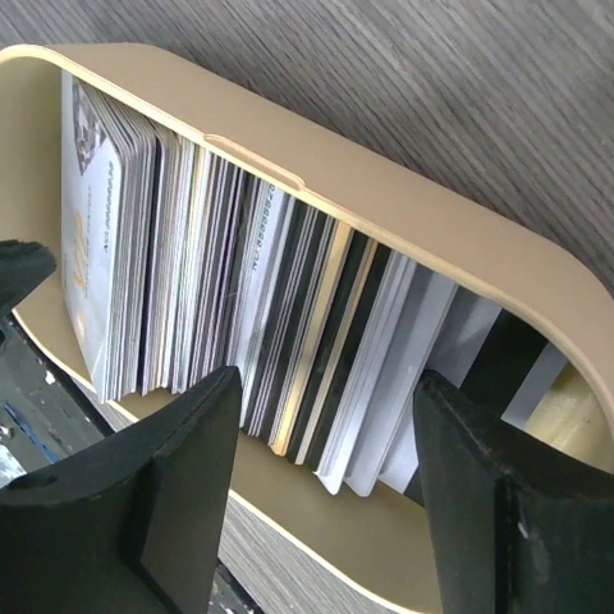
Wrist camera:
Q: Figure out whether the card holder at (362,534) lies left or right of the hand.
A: Right
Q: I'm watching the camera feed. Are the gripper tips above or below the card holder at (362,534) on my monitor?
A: Above
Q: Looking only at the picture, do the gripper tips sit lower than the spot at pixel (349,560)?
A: No
